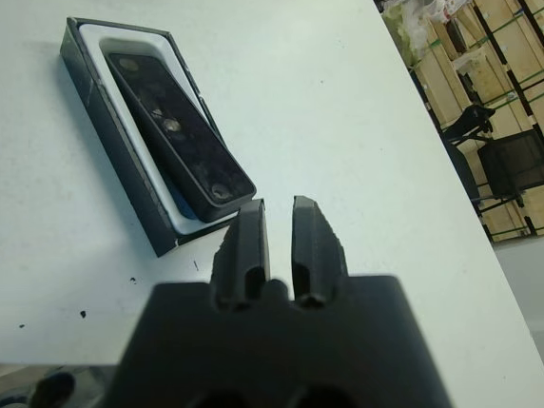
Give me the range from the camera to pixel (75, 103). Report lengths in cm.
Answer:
13.1
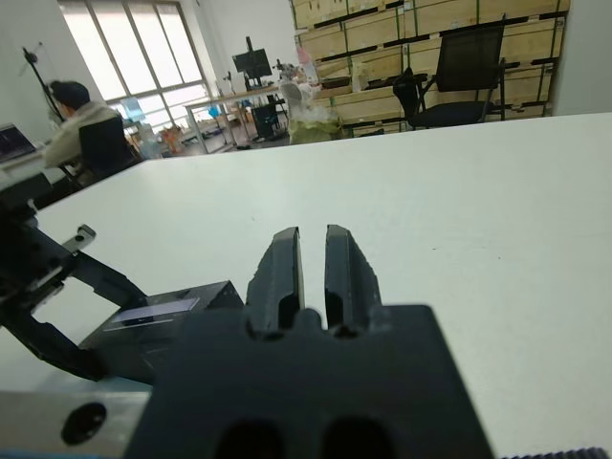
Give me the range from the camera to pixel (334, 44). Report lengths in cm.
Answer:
278.6
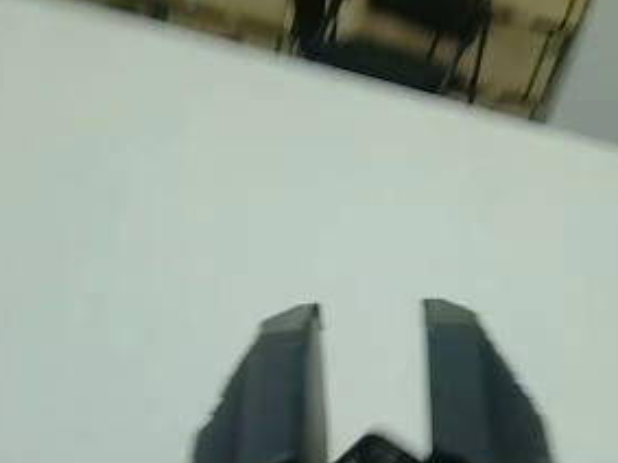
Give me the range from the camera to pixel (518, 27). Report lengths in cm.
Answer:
269.6
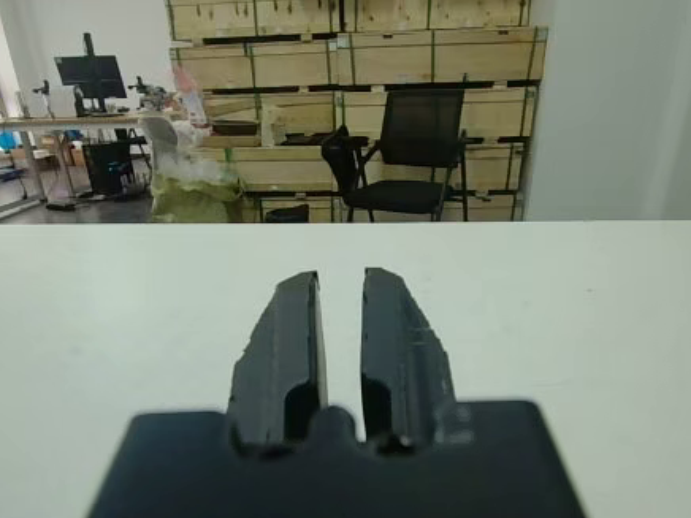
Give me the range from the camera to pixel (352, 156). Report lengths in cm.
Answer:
253.2
